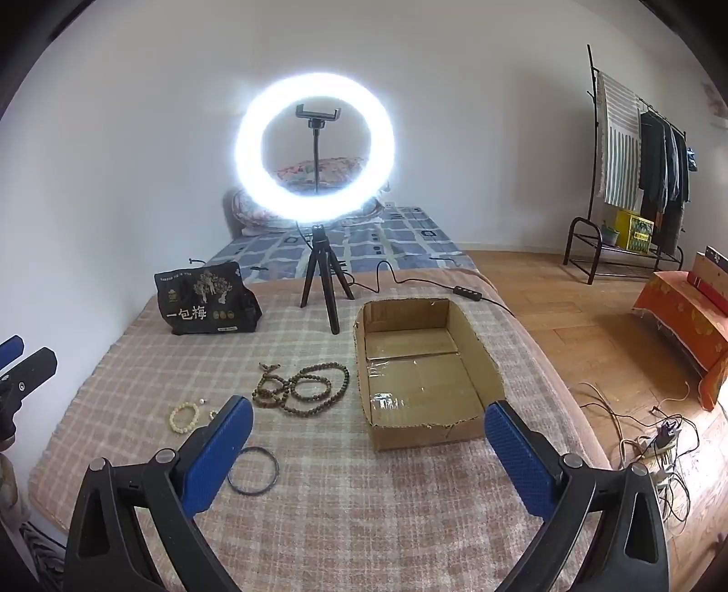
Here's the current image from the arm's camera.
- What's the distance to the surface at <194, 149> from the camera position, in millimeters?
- Somewhere near 824 mm.
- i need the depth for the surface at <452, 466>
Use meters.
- 0.28 m, roughly.
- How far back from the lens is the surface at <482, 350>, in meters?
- Somewhere near 0.37 m.
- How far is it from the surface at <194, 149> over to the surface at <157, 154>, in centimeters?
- 25 cm
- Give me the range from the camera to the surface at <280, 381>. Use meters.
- Close to 0.42 m.
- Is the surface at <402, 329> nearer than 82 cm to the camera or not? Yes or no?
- yes
